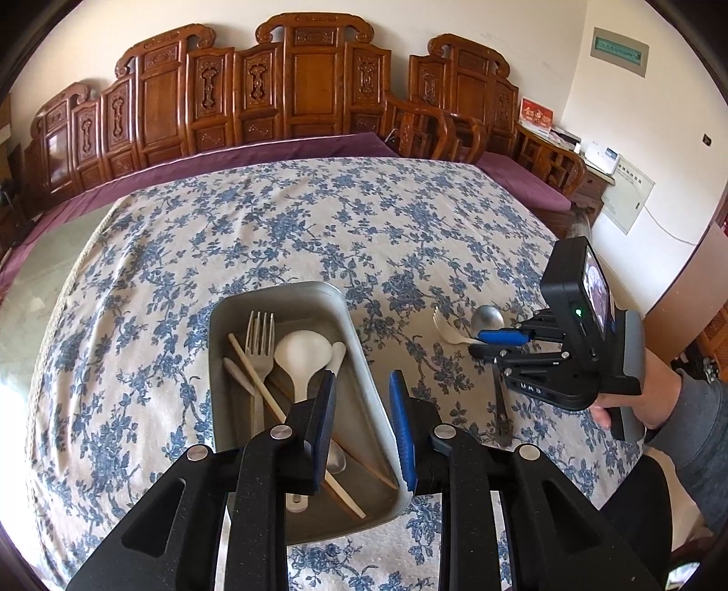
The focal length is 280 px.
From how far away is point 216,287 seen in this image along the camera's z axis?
309 millimetres

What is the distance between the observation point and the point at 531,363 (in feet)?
0.676

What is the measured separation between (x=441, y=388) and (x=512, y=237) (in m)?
0.356

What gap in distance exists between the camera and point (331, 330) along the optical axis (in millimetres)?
282

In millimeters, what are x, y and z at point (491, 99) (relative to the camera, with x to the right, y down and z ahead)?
(696, -1148, 1087)

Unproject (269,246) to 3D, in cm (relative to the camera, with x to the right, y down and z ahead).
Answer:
(-12.8, -8.5, 35.8)

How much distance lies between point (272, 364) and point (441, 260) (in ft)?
0.884

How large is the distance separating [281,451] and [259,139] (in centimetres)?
129.0

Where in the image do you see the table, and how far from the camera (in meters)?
(319, 218), 0.419 meters

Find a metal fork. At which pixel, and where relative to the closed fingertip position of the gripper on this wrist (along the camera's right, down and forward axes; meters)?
(260,339), offset (-0.095, -0.007, 0.115)

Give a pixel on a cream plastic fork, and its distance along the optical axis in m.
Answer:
[448,330], 0.302 m

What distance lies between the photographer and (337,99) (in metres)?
0.979

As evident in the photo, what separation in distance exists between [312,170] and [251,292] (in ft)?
1.338

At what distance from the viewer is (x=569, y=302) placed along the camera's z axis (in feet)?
0.470

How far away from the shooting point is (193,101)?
30.78 inches

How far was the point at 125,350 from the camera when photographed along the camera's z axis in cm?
23.4

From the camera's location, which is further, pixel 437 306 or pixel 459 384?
pixel 437 306

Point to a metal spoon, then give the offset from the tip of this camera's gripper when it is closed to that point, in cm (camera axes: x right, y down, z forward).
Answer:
[487, 316], offset (14.4, -2.6, 17.3)

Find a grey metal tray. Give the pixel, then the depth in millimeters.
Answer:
(364, 364), 209 millimeters

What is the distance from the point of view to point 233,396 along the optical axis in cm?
22.3

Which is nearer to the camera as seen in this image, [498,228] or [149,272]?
[149,272]

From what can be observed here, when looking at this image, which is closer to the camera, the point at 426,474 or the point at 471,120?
the point at 426,474

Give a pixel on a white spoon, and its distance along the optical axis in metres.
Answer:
(303, 357), 0.232 metres
